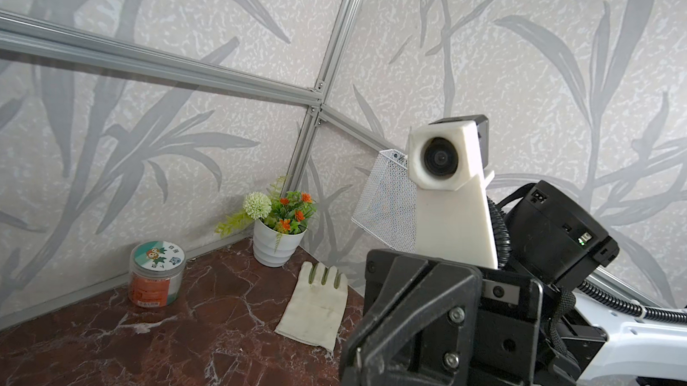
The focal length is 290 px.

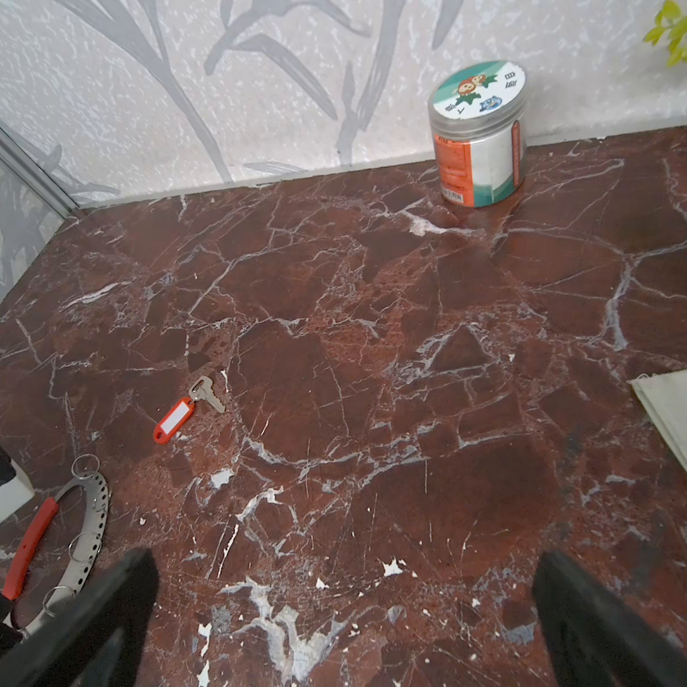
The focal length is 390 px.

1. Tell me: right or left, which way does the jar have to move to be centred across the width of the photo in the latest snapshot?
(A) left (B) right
A
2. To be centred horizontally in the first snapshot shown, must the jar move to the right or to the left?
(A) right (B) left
A
